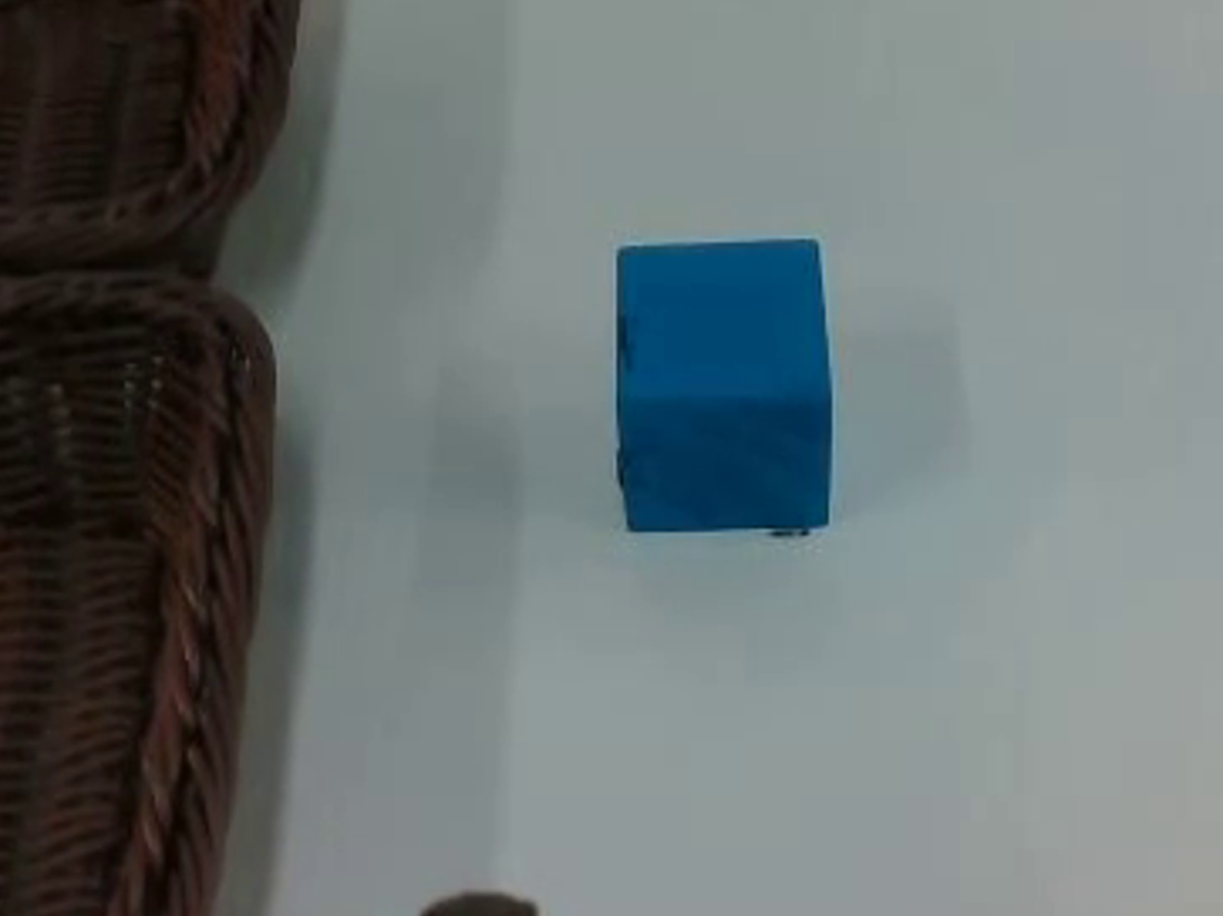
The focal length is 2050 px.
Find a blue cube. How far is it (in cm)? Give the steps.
Location: (719, 382)
Endpoints: (726, 244), (726, 530)
Span in the image = 530 - 244 = 286 px
Real span ≈ 6.7 cm
Distance = focal length × real span / span in the image = 2050 × 6.7 / 286 = 48.0 cm
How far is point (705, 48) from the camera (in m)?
0.60
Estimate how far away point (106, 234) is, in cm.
47.1
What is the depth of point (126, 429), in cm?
46.9
